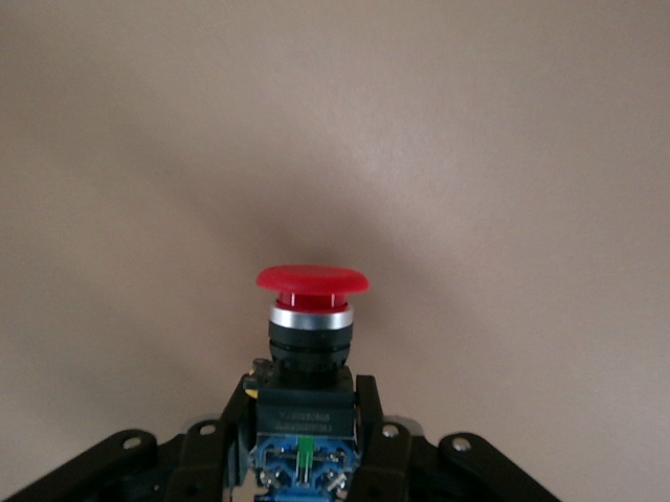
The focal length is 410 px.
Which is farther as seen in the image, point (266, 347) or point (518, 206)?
point (266, 347)

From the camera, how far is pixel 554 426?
0.994 ft

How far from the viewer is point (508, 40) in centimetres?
25.7

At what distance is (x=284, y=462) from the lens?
0.432 feet

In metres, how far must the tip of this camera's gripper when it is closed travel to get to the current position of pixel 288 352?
0.04

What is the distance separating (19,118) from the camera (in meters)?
0.28

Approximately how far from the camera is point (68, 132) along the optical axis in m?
0.28

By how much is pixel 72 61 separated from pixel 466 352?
339mm

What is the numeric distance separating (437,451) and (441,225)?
0.19 meters

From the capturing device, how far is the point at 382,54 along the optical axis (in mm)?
261

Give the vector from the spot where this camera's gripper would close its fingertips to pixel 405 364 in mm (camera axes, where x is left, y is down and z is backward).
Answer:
(-61, 23, -135)

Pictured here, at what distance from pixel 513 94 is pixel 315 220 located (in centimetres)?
15.4

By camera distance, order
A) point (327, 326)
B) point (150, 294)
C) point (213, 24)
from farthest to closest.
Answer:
point (150, 294) → point (213, 24) → point (327, 326)

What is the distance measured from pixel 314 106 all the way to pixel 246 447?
0.692 ft

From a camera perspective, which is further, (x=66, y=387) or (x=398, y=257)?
(x=66, y=387)

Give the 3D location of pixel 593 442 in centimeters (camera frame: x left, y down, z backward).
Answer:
(-19.4, 14.5, -30.4)

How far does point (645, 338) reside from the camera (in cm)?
28.8

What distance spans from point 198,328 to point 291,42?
0.21 meters

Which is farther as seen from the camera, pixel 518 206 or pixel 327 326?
pixel 518 206

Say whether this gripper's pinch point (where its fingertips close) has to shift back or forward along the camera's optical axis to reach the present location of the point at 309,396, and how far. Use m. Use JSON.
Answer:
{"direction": "back", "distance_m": 0.033}

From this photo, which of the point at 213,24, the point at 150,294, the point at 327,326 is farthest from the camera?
the point at 150,294

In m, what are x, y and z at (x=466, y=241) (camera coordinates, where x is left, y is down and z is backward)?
(-0.089, -0.008, -0.281)

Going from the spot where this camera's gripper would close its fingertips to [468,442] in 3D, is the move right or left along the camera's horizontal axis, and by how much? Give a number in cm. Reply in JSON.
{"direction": "right", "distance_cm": 4.6}

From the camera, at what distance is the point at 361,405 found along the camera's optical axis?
0.13 metres

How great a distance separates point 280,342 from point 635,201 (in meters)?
0.27

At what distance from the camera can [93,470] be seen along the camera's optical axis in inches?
3.91

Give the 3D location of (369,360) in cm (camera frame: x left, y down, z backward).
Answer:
(-2.3, 8.0, -29.9)
